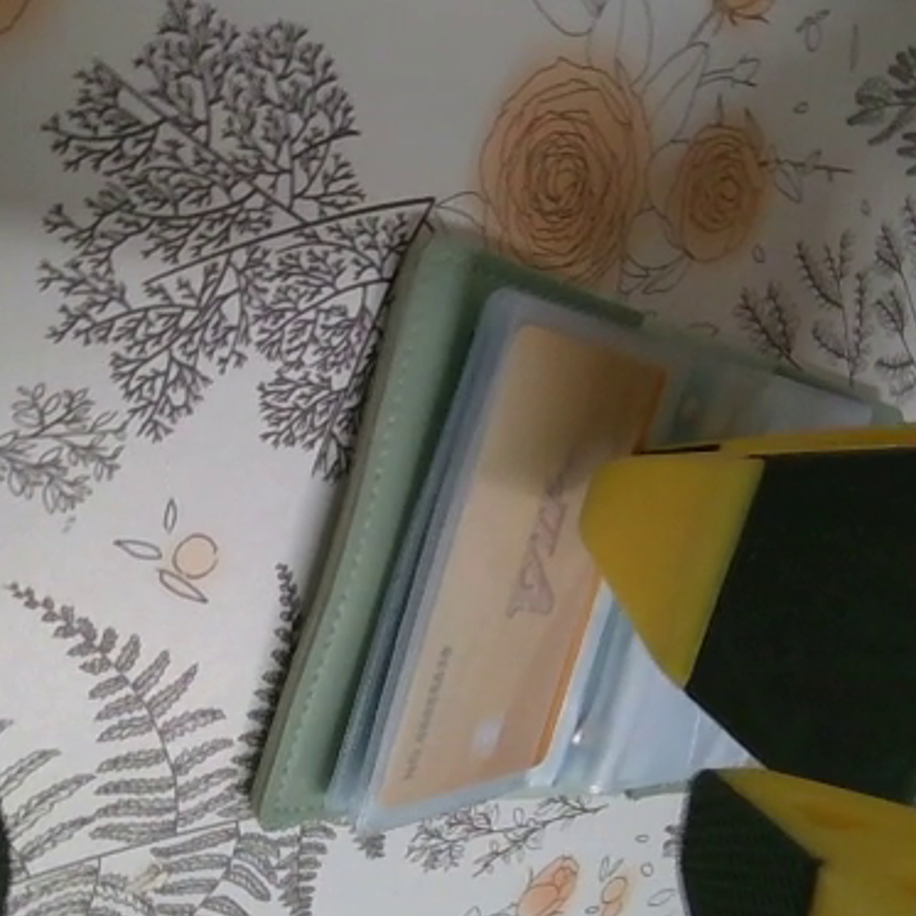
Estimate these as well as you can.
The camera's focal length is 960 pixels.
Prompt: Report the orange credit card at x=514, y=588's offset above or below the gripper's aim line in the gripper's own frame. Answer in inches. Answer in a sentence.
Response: The gripper should go 0.9in down.

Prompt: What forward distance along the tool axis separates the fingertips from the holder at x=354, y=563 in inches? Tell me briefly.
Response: 2.7in in the pointing direction.

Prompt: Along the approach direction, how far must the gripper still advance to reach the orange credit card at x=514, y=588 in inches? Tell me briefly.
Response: Close to 3.0in.

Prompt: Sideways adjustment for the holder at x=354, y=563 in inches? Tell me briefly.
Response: Should be 0.1in right.

